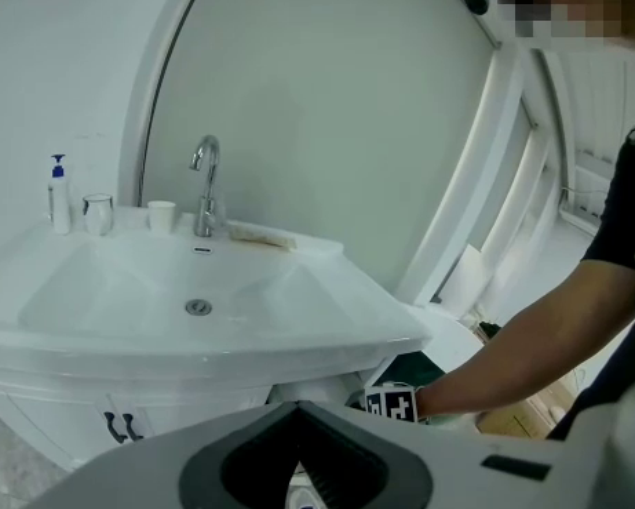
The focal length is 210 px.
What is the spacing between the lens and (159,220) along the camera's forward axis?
1.485ft

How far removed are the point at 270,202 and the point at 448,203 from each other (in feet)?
3.732

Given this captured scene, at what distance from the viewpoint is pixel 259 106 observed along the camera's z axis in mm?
668

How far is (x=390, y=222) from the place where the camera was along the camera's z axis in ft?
3.873

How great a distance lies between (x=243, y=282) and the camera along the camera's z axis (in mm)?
583

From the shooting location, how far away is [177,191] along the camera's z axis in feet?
2.114

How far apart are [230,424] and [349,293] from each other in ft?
1.676

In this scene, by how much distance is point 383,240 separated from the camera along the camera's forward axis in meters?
1.213

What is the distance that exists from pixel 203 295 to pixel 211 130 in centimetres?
55.8

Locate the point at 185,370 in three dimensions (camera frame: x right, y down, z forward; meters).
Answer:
(-0.159, 0.135, 0.194)

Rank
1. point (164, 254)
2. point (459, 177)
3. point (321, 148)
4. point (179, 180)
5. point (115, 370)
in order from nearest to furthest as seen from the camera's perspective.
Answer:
point (115, 370) < point (164, 254) < point (179, 180) < point (321, 148) < point (459, 177)

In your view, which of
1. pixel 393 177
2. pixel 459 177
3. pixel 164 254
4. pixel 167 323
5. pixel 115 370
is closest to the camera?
pixel 115 370

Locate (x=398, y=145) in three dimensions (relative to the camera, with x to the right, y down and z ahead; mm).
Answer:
(403, -546, 992)

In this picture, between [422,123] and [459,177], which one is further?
[459,177]

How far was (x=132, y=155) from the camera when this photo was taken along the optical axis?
0.496 metres

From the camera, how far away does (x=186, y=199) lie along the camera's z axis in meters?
0.672

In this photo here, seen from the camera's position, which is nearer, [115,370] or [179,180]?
[115,370]

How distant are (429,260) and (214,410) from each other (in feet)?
4.692

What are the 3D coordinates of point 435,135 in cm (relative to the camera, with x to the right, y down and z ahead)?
(66.4, -68.0, 107.0)

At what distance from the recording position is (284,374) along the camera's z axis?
322mm

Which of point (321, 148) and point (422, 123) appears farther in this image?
point (422, 123)

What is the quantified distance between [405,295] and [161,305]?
1435 mm

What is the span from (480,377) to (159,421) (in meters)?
0.578
